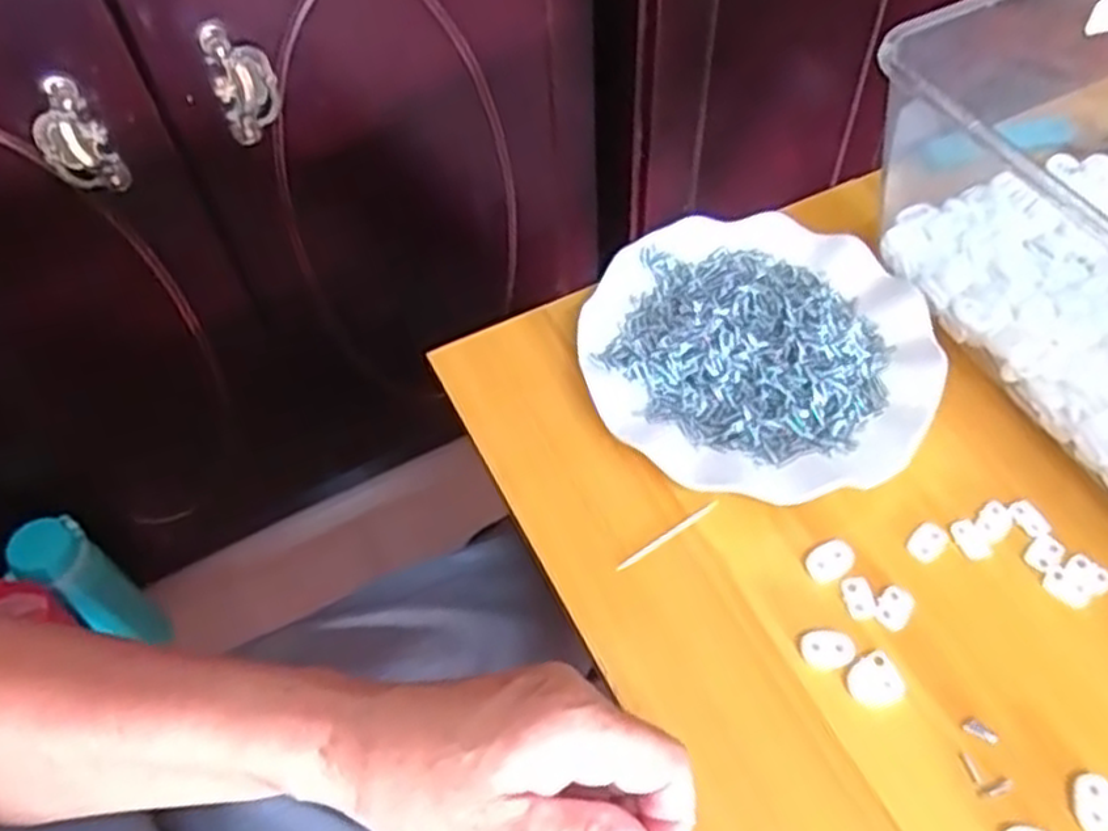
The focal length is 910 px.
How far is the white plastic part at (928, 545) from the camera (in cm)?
43.5
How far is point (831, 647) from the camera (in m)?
0.40
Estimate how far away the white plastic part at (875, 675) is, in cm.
39.7
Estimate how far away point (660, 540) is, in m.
0.44
